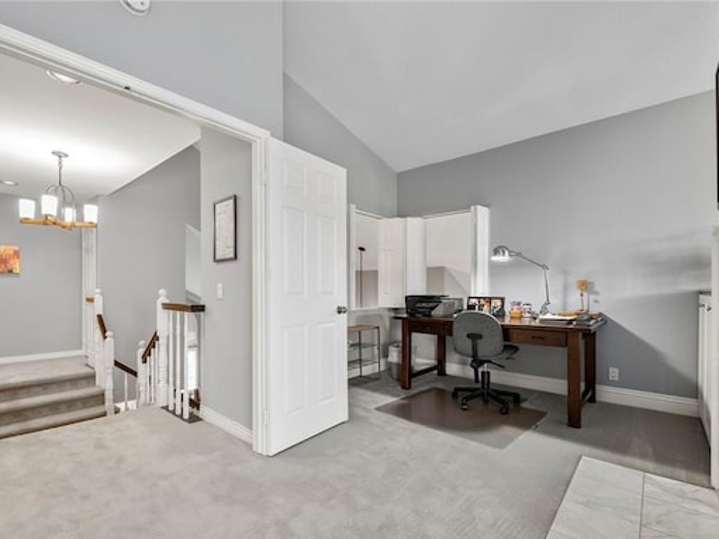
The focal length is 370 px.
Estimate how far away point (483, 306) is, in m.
3.73
